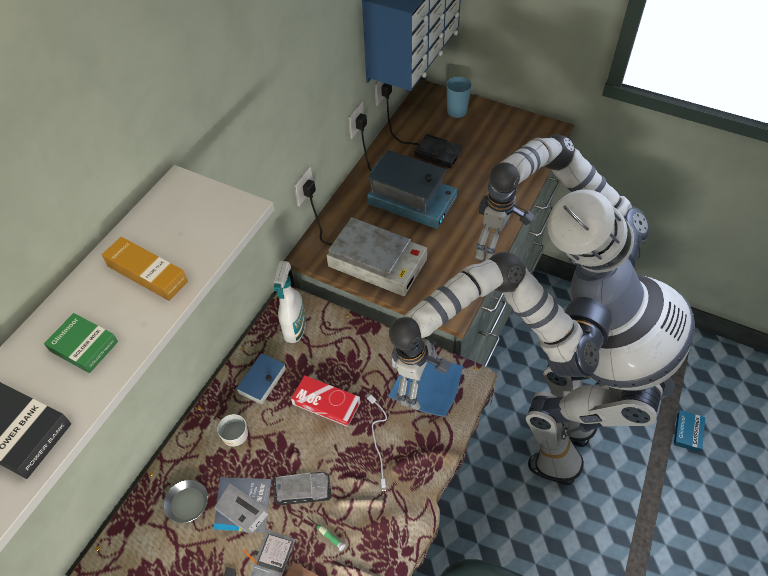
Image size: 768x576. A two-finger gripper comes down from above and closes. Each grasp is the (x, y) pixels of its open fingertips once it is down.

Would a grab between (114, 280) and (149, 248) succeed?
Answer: Yes

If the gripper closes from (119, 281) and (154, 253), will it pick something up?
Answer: Yes

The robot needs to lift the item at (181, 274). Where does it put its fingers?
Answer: [[131, 290], [164, 257]]

